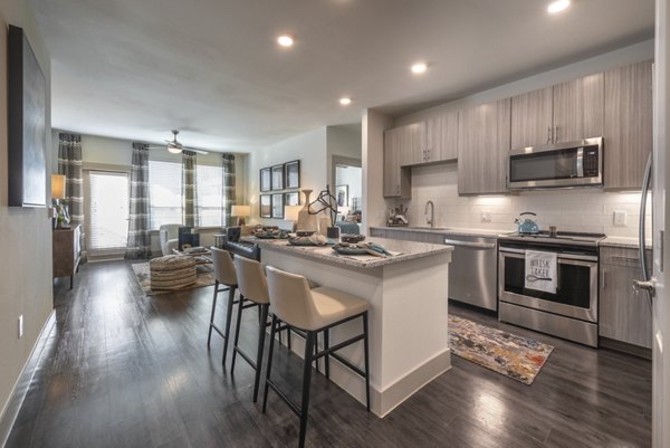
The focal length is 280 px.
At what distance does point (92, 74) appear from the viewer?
3363mm

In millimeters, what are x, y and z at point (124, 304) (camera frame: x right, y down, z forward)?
(-2706, 1034, 3650)

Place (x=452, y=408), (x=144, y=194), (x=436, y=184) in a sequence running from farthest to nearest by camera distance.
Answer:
(x=144, y=194)
(x=436, y=184)
(x=452, y=408)

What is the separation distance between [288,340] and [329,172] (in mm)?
3635

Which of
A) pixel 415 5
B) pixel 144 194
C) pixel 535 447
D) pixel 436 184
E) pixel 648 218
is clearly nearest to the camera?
pixel 535 447

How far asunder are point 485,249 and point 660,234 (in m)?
2.34

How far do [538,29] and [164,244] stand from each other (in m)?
6.98

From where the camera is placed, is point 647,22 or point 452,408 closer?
point 452,408

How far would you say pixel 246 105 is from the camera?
14.4 ft

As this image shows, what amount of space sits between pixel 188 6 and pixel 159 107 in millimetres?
2804

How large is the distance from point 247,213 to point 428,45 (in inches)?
239

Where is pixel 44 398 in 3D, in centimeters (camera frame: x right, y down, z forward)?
(-188, 113, 184)

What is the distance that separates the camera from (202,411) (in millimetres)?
1732

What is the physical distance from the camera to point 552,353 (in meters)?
2.42

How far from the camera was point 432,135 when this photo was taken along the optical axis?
400 cm

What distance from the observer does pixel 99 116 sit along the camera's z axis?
4957 mm

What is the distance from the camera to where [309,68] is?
10.4 ft

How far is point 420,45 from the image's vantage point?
2666mm

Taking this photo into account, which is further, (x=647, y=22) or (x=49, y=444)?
(x=647, y=22)

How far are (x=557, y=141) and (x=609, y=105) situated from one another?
0.45 m

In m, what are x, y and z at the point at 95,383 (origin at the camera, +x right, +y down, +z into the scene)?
(-1.69, 1.12, 2.00)

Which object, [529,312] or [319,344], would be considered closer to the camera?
[319,344]

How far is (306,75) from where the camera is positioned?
334 cm
